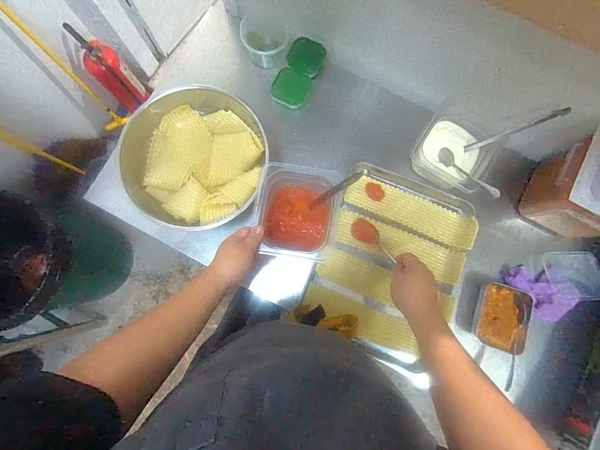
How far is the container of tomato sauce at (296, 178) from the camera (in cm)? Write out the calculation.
Opposite edges: (302, 165), (288, 256)
Physical size parallel to the image plane ≈ 19.4 cm
Size in pixels = √((302 − 288)² + (256 − 165)²) = 92 px
Focal length ≈ 280 px
Depth = focal length × physical size / size in pixels = 280 × 19.4 / 92 = 59.0 cm
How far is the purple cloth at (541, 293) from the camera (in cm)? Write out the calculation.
Opposite edges: (507, 268), (556, 322)
Physical size parallel to the image plane ≈ 16.5 cm
Size in pixels = √((556 − 507)² + (322 − 268)²) = 73 px
Depth = focal length × physical size / size in pixels = 280 × 16.5 / 73 = 63.3 cm
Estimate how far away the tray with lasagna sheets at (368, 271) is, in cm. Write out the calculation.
Opposite edges: (428, 185), (366, 345)
Physical size parallel to the image plane ≈ 39.5 cm
Size in pixels = √((428 − 366)² + (345 − 185)²) = 172 px
Depth = focal length × physical size / size in pixels = 280 × 39.5 / 172 = 64.3 cm
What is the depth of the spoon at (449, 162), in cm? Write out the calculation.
Opposite edges: (439, 150), (498, 198)
Physical size parallel to the image plane ≈ 16.7 cm
Size in pixels = √((498 − 439)² + (198 − 150)²) = 76 px
Depth = focal length × physical size / size in pixels = 280 × 16.7 / 76 = 61.5 cm
